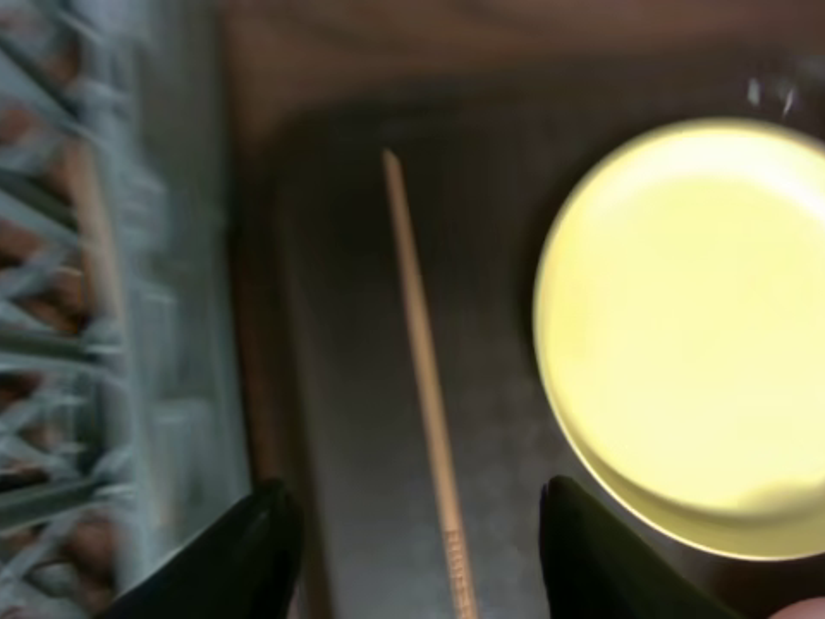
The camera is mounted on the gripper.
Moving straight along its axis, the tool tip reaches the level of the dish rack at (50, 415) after 10.7 cm.
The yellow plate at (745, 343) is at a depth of 25.2 cm.
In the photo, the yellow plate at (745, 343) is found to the right of the gripper.
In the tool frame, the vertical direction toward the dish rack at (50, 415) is down.
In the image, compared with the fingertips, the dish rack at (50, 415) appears higher.
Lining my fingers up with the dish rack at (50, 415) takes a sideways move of 14.2 cm to the left.
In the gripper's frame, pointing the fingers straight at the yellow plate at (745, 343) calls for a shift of 15.2 cm to the right and 5.2 cm down.
